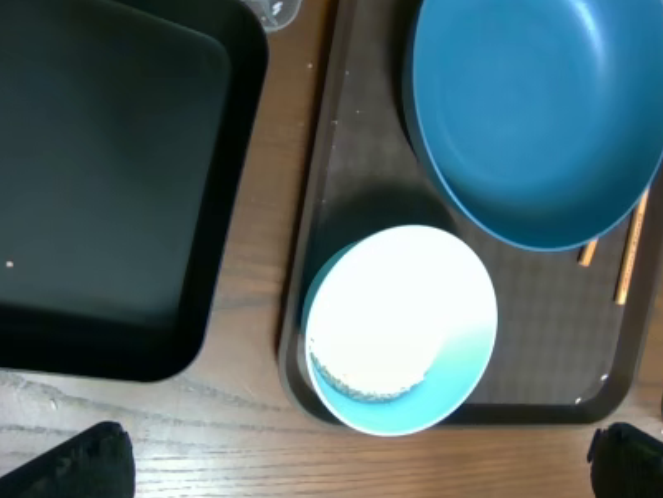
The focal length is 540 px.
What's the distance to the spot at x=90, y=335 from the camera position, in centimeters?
Roughly 28.2 cm.
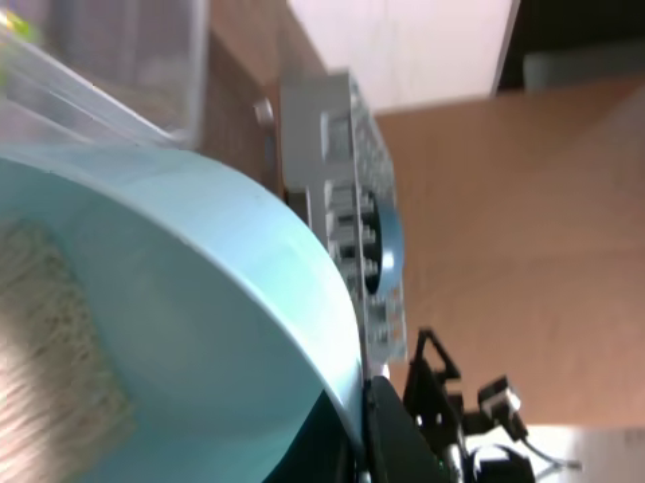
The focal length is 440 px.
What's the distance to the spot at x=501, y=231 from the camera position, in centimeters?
Roughly 103.3 cm.
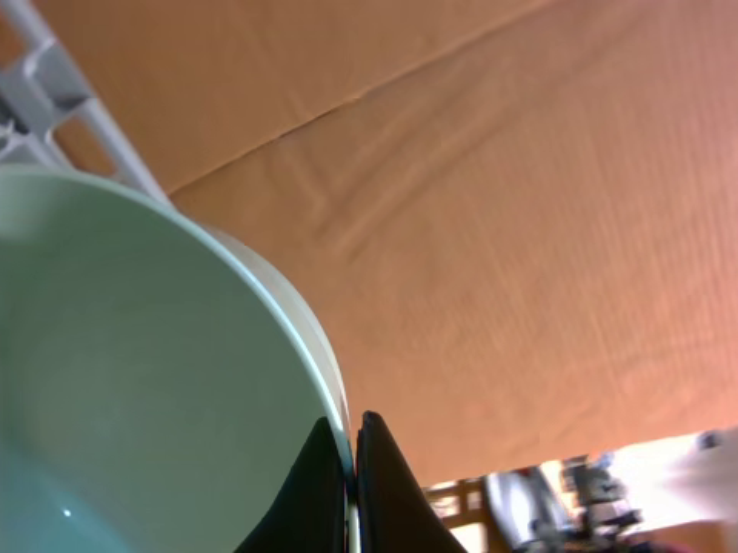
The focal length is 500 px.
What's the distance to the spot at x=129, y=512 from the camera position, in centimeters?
Roughly 14.0 cm.
